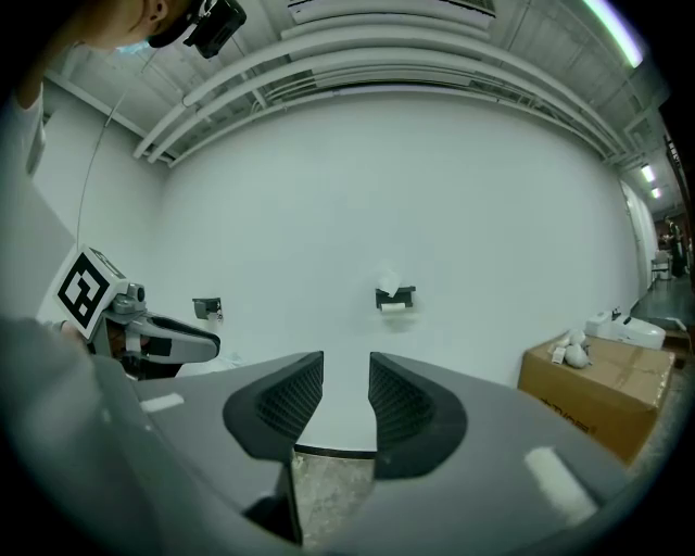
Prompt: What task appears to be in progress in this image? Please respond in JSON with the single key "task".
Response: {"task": "A person appears to be using hand-held grippers near a white wall with dark holders mounted on it, possibly to handle the white paper-like item at one of the holders."}

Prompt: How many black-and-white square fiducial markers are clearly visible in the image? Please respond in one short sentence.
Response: One black-and-white square fiducial marker is clearly visible.

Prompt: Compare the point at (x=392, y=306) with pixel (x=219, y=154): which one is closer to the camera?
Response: The point at (x=392, y=306)

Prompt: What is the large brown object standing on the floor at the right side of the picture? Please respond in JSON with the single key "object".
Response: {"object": "cardboard box"}

